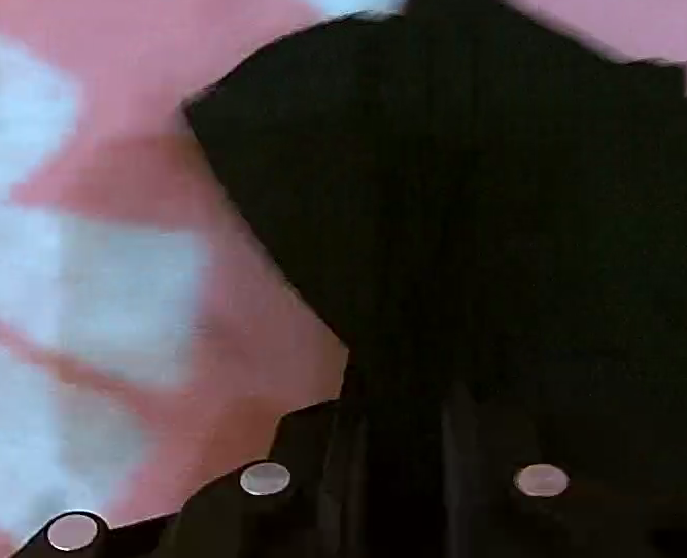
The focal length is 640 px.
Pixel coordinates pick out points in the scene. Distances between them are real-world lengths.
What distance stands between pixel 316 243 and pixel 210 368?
36 mm

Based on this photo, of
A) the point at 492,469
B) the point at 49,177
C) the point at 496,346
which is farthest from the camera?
the point at 496,346

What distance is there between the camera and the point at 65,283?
0.12m

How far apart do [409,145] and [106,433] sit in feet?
0.31

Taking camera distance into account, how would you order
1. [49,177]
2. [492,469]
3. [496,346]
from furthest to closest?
[496,346] → [49,177] → [492,469]

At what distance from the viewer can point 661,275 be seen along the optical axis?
16.9 centimetres

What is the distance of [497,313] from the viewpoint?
0.15m

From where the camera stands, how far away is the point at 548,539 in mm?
72

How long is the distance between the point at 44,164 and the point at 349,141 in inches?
2.73

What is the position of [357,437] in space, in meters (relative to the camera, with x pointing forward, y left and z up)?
(0.098, -0.002, -0.025)

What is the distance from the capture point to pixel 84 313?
12.4 cm

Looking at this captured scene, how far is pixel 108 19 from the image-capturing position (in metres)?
0.14

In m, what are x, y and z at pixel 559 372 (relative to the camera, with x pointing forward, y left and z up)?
(0.154, -0.054, -0.025)

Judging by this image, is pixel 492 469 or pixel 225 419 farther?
pixel 225 419

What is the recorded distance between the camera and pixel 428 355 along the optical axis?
0.462ft

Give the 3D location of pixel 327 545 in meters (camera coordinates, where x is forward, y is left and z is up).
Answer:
(0.077, 0.003, -0.035)

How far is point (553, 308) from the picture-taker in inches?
6.14

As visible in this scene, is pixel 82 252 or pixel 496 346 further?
pixel 496 346

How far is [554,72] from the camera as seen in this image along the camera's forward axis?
0.17 meters

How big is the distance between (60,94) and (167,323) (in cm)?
5.7

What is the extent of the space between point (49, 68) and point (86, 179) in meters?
0.03

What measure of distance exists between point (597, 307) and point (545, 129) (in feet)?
0.17
